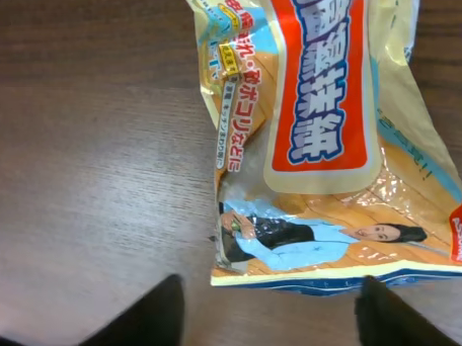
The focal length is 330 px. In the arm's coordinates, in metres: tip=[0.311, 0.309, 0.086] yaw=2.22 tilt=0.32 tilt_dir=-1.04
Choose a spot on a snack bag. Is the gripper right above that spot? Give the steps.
Snack bag: pixel (345, 208)
Spot straight below the gripper: (297, 233)
Gap right in the picture ≈ 0.016 m
Gap up in the picture ≈ 0.015 m
Picture right, in the arm's axes = (cos(yaw), sin(yaw)) = (cos(2.22), sin(2.22)) = (-0.605, 0.797)
Picture up, in the arm's axes = (-sin(yaw), cos(yaw)) = (-0.797, -0.605)
Move = gap right × picture right + gap up × picture up = 0.016 × (-0.605, 0.797) + 0.015 × (-0.797, -0.605) = (-0.022, 0.004) m
New position = tip + move = (0.311, 0.309) + (-0.022, 0.004) = (0.289, 0.313) m
Length of the move = √((-0.022)² + 0.004²) = 0.022 m
Lined up (within 0.02 m)? 0.022 ≥ 0.02, so no
